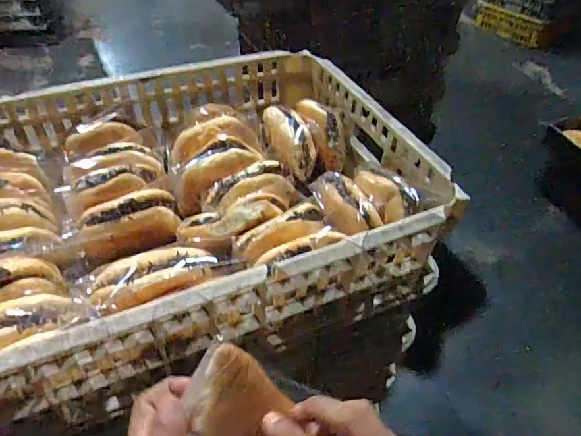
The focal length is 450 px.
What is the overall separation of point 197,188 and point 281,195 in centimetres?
12.6

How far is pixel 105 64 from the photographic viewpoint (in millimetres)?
2316

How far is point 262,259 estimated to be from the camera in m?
0.485

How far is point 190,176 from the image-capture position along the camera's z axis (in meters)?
0.615

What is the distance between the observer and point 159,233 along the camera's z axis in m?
0.560

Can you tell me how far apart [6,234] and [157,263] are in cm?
18.0

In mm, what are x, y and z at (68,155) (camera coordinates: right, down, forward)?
(-297, -83, 609)

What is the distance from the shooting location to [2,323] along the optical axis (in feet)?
1.382

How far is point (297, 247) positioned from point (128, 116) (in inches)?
14.29

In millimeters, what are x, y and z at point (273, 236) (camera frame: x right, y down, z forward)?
(-19, 20, 502)

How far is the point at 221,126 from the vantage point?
660mm

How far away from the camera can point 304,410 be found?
0.318 m

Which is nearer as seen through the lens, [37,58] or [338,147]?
[338,147]

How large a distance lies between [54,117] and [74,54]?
6.059 feet

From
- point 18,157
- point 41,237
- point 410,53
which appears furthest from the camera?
point 410,53

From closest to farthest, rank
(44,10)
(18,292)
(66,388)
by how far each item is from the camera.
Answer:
1. (66,388)
2. (18,292)
3. (44,10)

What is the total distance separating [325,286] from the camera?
47.9 centimetres

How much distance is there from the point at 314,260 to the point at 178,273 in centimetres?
16.1

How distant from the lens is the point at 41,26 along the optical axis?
2158 mm

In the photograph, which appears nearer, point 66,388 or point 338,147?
point 66,388

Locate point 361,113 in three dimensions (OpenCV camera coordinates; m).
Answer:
(0.099, -0.146, 0.636)

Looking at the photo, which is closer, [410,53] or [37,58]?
[410,53]

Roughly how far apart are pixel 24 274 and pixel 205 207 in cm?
22.1
